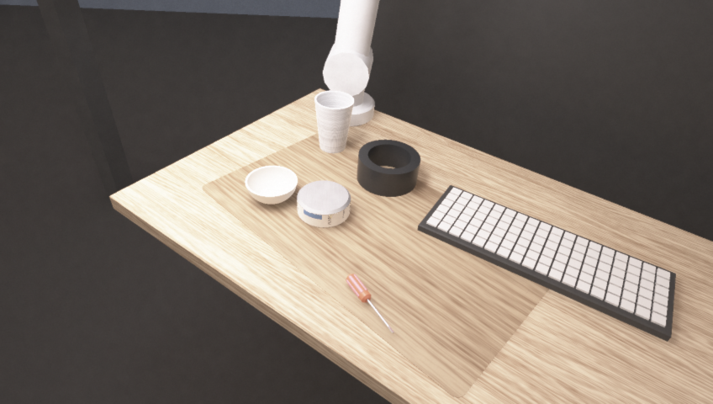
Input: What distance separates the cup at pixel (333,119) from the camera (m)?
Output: 0.815
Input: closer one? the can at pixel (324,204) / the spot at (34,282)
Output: can at pixel (324,204)
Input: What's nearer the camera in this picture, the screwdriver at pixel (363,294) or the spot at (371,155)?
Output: screwdriver at pixel (363,294)
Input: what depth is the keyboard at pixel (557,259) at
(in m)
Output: 0.661
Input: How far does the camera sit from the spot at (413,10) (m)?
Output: 1.073
